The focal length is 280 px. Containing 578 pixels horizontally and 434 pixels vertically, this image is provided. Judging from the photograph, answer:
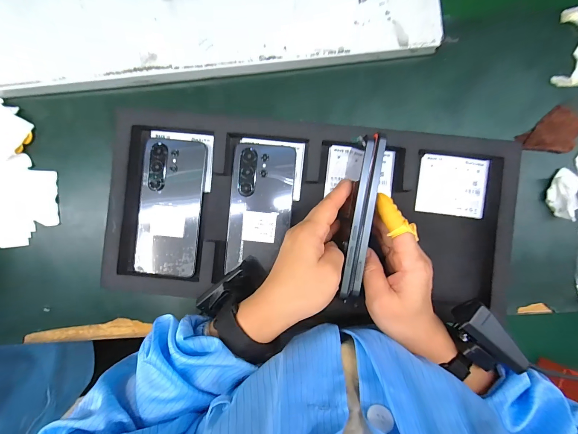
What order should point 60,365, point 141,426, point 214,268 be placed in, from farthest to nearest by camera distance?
point 60,365 > point 214,268 > point 141,426

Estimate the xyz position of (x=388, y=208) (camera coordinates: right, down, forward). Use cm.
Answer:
(10.1, -0.9, 28.4)

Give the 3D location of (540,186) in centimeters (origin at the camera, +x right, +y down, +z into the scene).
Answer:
(32.7, -4.0, 36.6)

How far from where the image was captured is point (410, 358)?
254 mm

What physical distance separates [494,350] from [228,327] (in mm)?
251

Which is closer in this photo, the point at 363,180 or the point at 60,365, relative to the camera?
the point at 363,180

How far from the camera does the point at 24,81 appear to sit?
367 mm

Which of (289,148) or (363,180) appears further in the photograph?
(289,148)

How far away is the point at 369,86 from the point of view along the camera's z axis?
14.51 inches

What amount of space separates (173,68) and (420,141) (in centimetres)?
31.6

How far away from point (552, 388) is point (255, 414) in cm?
28.9

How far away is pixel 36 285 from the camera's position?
375mm

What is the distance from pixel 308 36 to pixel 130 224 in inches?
12.65

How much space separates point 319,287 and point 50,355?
0.602m

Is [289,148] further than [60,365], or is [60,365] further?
[60,365]

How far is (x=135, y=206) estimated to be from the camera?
13.85 inches

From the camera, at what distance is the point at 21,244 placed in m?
0.376

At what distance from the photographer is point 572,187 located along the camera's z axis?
34.1 cm

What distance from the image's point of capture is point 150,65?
0.354 m

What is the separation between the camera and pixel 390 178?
0.356m

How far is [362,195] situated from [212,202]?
0.189 m

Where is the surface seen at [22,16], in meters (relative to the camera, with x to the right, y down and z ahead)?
(-0.345, -0.261, 0.365)

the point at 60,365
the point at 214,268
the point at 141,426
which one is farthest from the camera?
the point at 60,365
